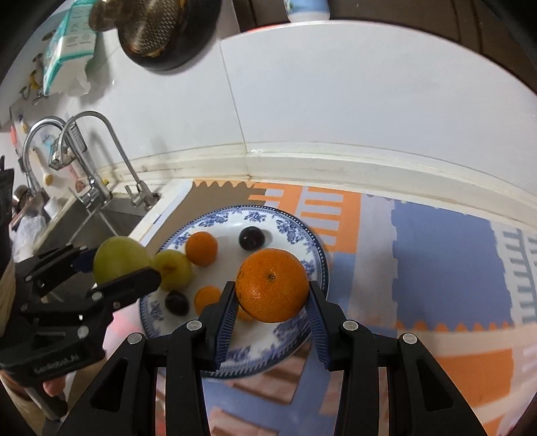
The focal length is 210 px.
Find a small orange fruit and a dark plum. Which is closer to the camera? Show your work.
Small orange fruit: pixel (207, 296), depth: about 17.7 cm
Dark plum: pixel (252, 238), depth: about 22.6 cm
Compare the depths: 17.7 < 22.6
Answer: small orange fruit
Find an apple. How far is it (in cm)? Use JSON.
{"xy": [118, 260], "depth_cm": 10.6}
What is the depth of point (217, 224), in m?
0.273
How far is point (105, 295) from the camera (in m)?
0.082
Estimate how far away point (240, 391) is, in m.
0.135
